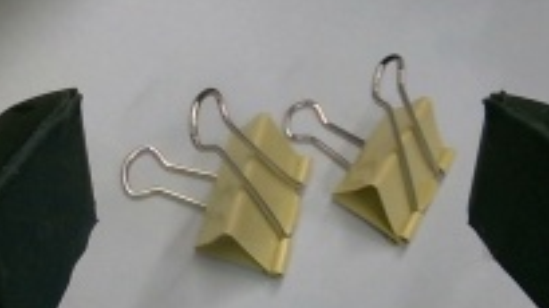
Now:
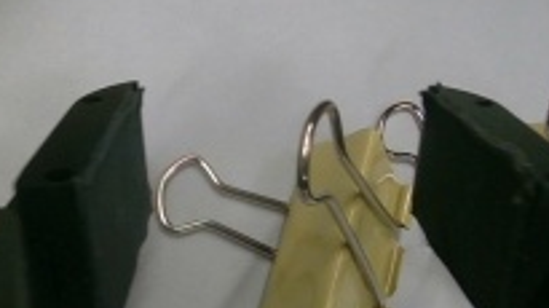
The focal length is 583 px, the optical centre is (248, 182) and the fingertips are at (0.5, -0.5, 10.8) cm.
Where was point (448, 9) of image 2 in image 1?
[343, 32]
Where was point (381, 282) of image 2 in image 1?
[282, 219]
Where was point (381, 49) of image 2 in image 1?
[288, 65]
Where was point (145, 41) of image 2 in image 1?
[112, 73]
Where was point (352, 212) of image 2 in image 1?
[248, 168]
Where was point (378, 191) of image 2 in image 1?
[274, 157]
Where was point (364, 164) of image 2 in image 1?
[257, 137]
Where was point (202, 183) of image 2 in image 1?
[154, 164]
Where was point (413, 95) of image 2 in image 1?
[315, 95]
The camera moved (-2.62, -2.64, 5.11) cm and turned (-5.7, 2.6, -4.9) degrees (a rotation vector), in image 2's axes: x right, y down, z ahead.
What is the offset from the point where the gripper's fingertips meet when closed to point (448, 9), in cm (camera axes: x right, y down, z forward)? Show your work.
Same point in image 1: (343, 32)
Lens distortion: small
With the camera's turn undone = (343, 32) rotated by (5.7, -2.6, 4.9) degrees = (334, -22)
Parallax in x = 334 - 448 = -114 px
Pixels from centre = 334 - 248 = 86 px
Depth = (focal length · move right - pixels from centre · move ahead) / parallax = (583 · (-2.62) - 86 · 5.11) / (-114) = (-1527.46 - 439.46) / (-114) = -1966.92 / (-114) = 17.3 cm
Right of the camera = (x - centre x) · depth / focal length = (448 - 248) · 17.3 / 583 = 5.9 cm
Down from the camera = (y - centre y) · depth / focal length = (9 - 182) · 17.3 / 583 = -5.1 cm
Offset = (right, down, depth) - fingertips = (5.9, -5.1, 17.3) - (0.5, -0.5, 10.8) = (5.4, -4.6, 6.5) cm
Would closing now pinch that exact spot? no
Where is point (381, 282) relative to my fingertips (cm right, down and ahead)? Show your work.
Same point in image 1: (282, 219)
Lens distortion: small
With the camera's turn undone = (282, 219) rotated by (5.7, -2.6, 4.9) degrees = (255, 163)
Parallax in x = 255 - 381 = -126 px
Pixels from centre = 255 - 248 = 7 px
Depth = (focal length · move right - pixels from centre · move ahead) / parallax = (583 · (-2.62) - 7 · 5.11) / (-126) = (-1527.46 - 35.77) / (-126) = -1563.23 / (-126) = 12.4 cm
Right of the camera = (x - centre x) · depth / focal length = (381 - 248) · 12.4 / 583 = 2.8 cm
Down from the camera = (y - centre y) · depth / focal length = (282 - 182) · 12.4 / 583 = 2.1 cm
Offset = (right, down, depth) - fingertips = (2.8, 2.1, 12.4) - (0.5, -0.5, 10.8) = (2.3, 2.6, 1.6) cm
Would closing now pinch that exact spot? no
